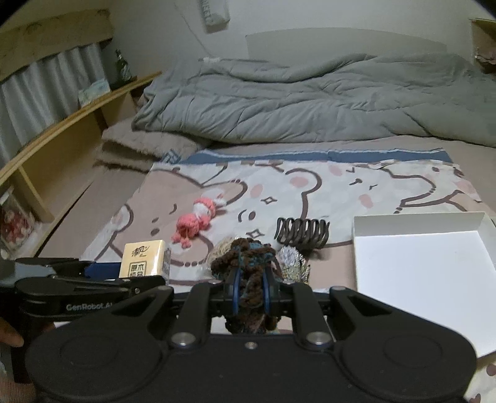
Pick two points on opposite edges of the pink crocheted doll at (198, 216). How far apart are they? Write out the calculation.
True span ≈ 13.4 cm
Edge pixels: (174, 243), (214, 199)
Span in pixels = sqrt((214 - 174)^2 + (243 - 199)^2) = 59 px
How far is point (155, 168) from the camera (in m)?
0.695
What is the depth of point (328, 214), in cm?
45.9
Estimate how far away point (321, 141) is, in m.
0.731
